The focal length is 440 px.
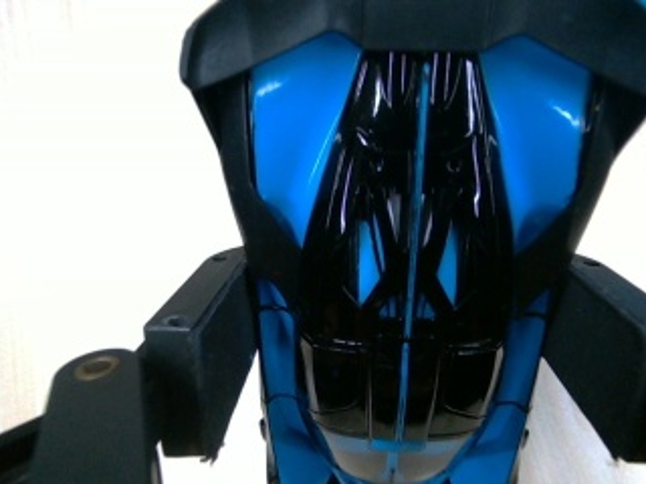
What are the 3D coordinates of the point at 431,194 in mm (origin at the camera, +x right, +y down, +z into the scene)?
(16, -7, 64)

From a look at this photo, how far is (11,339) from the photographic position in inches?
6.37

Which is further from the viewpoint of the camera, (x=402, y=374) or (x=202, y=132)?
(x=202, y=132)

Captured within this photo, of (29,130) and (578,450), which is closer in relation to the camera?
(578,450)

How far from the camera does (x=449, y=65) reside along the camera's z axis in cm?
5.9

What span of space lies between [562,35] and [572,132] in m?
0.014

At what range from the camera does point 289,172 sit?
2.69 inches

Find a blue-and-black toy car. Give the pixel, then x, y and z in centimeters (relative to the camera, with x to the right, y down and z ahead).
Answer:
[412, 251], at (1.4, 0.1, 6.6)

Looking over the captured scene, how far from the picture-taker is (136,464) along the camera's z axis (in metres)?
0.047

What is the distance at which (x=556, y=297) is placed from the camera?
80mm

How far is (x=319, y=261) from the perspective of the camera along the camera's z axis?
0.070 metres

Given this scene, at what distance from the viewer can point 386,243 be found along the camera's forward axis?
0.066m

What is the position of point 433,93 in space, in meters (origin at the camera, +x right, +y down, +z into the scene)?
(0.015, -0.021, 0.061)

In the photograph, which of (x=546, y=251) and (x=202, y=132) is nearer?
(x=546, y=251)

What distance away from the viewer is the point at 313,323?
0.074 m

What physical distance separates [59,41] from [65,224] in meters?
0.075

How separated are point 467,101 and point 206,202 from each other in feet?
0.408

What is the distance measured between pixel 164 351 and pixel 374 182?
0.129ft
